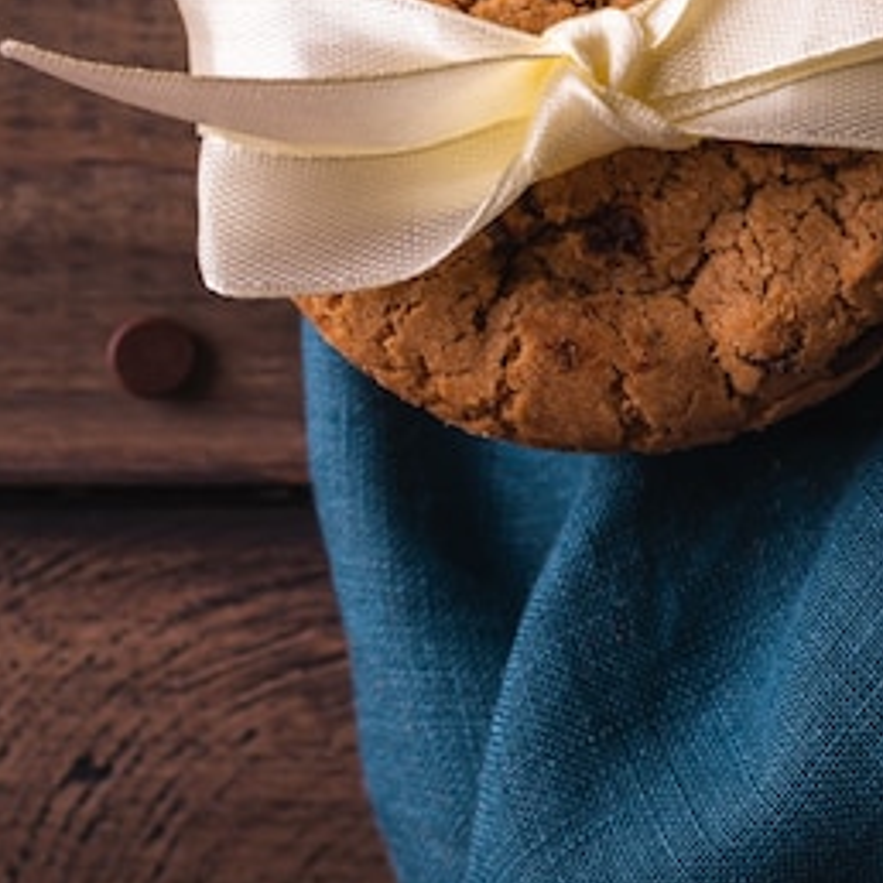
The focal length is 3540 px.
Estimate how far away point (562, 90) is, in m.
0.302
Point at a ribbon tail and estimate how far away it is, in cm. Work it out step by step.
Position in the image: (316, 104)
Opposite edges: (1, 49), (535, 104)
Size in pixels = √((535 − 1)² + (104 − 49)²) = 537 px
Real size ≈ 4.6 cm
Distance = focal length × real size / size in pixels = 3540 × 4.6 / 537 = 30.3 cm
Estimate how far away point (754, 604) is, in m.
0.348
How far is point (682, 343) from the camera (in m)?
0.315
